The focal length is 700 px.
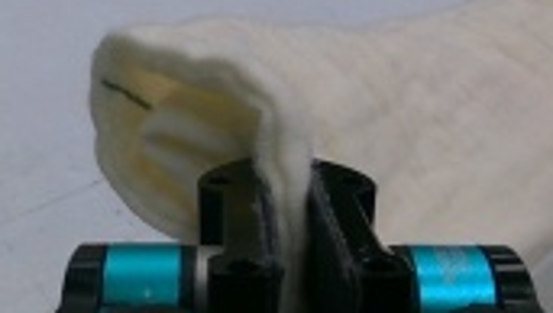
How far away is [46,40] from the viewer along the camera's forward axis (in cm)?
35.0

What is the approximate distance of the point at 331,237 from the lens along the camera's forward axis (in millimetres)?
88

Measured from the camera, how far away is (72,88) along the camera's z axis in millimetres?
325

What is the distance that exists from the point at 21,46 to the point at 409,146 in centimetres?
23.4

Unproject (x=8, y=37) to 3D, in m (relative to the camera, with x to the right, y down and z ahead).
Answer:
(-0.136, -0.060, 0.346)

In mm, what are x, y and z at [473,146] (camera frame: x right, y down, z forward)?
(52, -2, 195)

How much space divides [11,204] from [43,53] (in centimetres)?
10.7

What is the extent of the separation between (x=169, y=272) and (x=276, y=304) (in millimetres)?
14

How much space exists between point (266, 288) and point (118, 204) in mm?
206

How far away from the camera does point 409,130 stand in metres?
0.18

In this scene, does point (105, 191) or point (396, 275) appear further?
point (105, 191)

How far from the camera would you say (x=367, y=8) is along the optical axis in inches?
17.93

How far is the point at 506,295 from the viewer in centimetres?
8.3

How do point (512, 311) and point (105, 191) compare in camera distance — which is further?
point (105, 191)

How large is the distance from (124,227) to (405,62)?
0.13 meters

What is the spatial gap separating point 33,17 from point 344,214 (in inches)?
12.44

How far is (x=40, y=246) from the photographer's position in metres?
0.25

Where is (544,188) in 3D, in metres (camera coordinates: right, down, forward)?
(0.074, 0.009, 0.202)

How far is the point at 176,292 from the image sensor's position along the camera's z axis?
82mm

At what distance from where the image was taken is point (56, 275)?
241 millimetres
